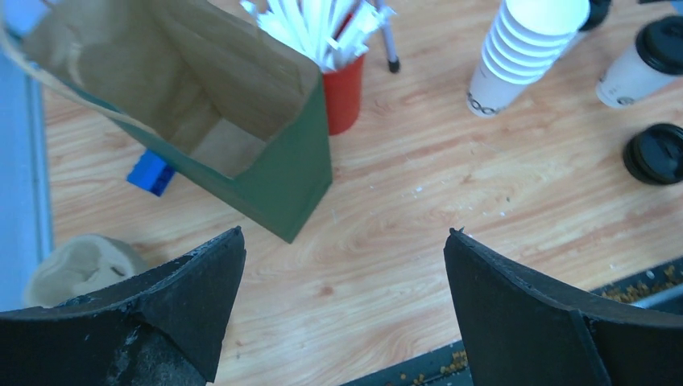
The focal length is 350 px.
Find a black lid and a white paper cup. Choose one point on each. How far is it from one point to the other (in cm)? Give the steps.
Black lid: pixel (653, 150), depth ≈ 50.8 cm
White paper cup: pixel (629, 80), depth ≈ 50.6 cm
Gap across the image ≈ 10.9 cm
Depth gap = 50.8 - 50.6 = 0.2 cm
Distance = sqrt(gap across the image^2 + depth gap^2) = sqrt(10.9^2 + 0.2^2) = 10.9 cm
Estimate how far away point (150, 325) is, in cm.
7.6
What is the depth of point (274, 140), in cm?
24.9
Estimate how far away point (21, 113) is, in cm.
56.4
